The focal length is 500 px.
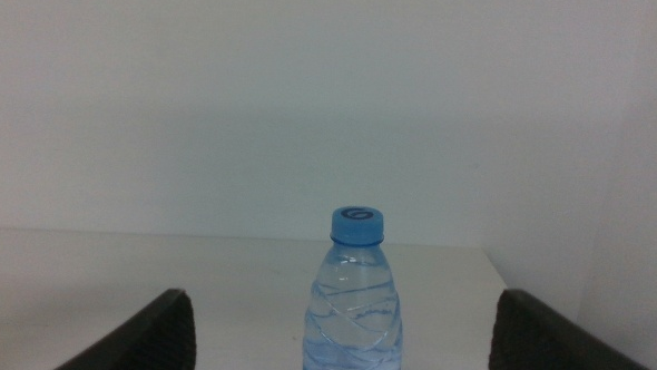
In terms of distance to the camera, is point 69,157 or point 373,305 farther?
point 69,157

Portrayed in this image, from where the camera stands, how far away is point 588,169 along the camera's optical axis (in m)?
0.62

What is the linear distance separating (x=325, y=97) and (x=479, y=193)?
0.23 m

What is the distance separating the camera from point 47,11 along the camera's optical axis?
570mm

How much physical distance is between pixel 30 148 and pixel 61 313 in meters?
0.25

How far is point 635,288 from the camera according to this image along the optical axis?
564 mm

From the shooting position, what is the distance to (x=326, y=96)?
59.4 cm

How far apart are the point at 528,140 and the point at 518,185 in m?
0.06

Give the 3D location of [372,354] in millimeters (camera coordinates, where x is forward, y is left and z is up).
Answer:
(299, -26, -101)

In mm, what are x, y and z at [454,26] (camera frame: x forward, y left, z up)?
(567, -140, 176)

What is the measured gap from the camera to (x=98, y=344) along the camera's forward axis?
89mm

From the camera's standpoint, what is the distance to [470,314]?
1.652 ft

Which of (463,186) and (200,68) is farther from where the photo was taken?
(463,186)

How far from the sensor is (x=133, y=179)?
25.04 inches

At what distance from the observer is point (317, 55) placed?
0.58 m

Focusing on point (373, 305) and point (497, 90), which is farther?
point (497, 90)

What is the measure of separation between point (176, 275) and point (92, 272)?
95mm
